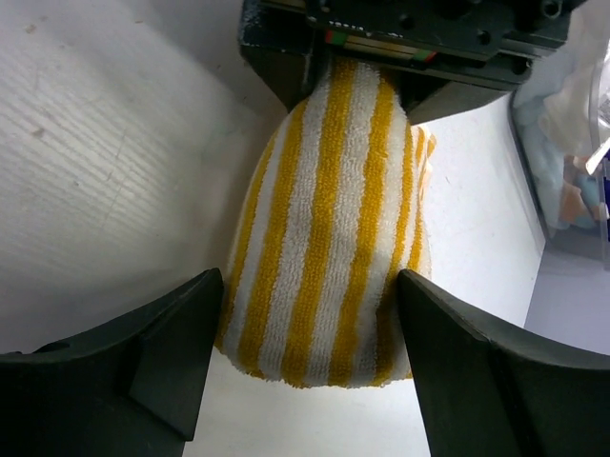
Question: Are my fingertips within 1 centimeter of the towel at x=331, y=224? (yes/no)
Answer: No

